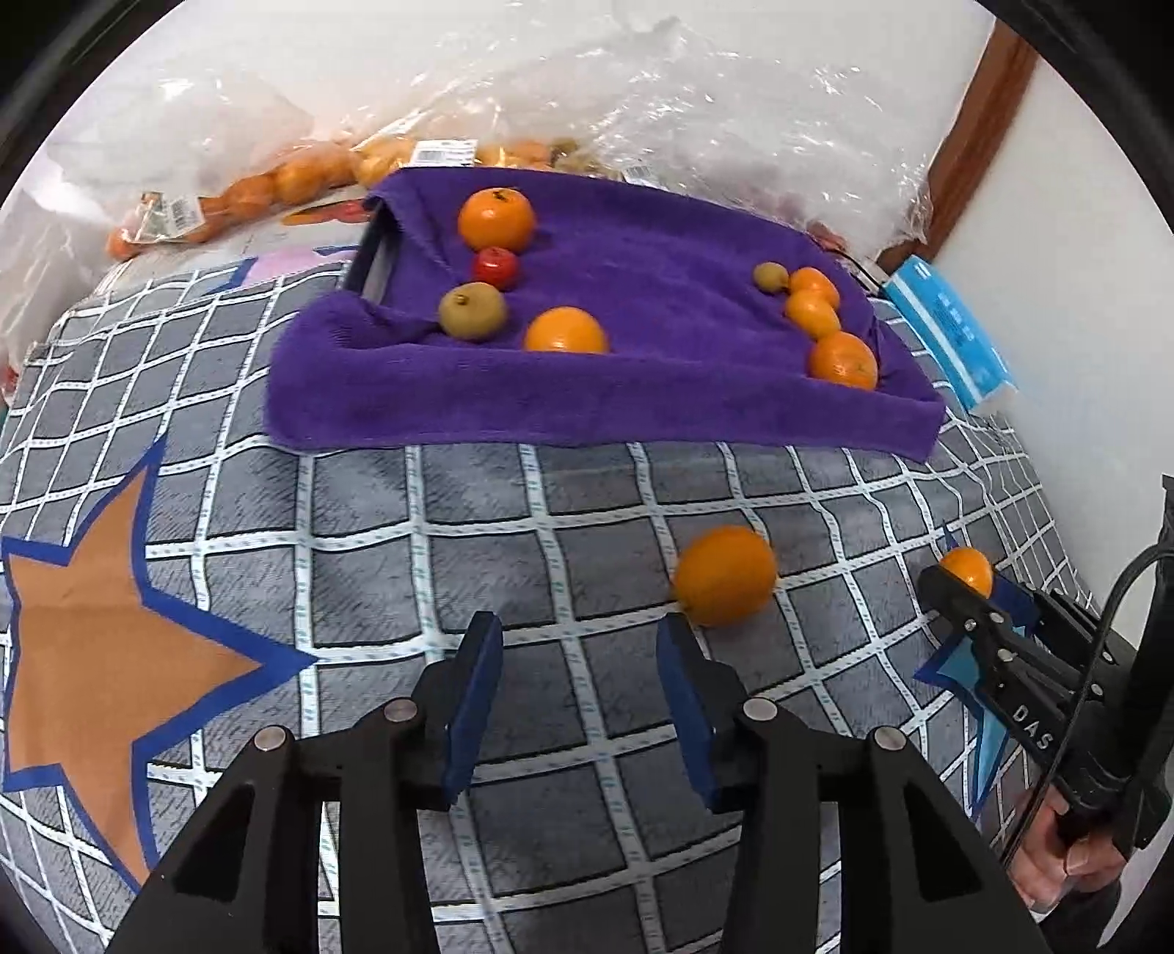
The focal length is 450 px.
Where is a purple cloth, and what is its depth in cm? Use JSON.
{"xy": [695, 260], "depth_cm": 27.3}
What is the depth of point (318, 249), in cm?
21.0
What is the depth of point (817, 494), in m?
0.193
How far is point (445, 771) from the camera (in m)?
0.065
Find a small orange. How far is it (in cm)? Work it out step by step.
Position in the image: (560, 329)
Endpoints: (528, 327), (604, 331)
Size in pixels = sqrt((604 - 528)^2 + (331 - 327)^2) = 76 px
Actual size: about 2.9 cm
Distance = focal length * actual size / size in pixels = 450 * 2.9 / 76 = 17.2 cm
